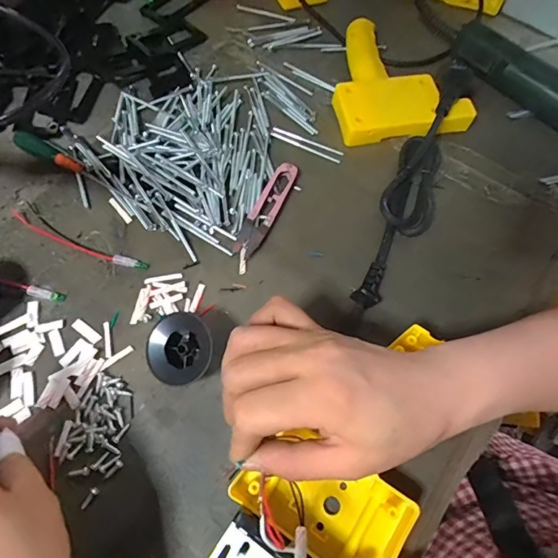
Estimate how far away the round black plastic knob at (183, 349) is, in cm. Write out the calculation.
Edge pixels: (179, 312), (179, 386)
Actual size ≈ 5.2 cm
Size in the image = 386 − 312 = 74 px
Focal length ≈ 420 px
Distance = focal length × actual size ÷ size in the image = 420 × 5.2 ÷ 74 = 29.5 cm
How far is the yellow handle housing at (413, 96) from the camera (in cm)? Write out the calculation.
Edge pixels: (332, 106), (475, 106)
Actual size ≈ 14.7 cm
Size in the image = 475 − 332 = 143 px
Distance = focal length × actual size ÷ size in the image = 420 × 14.7 ÷ 143 = 43.2 cm
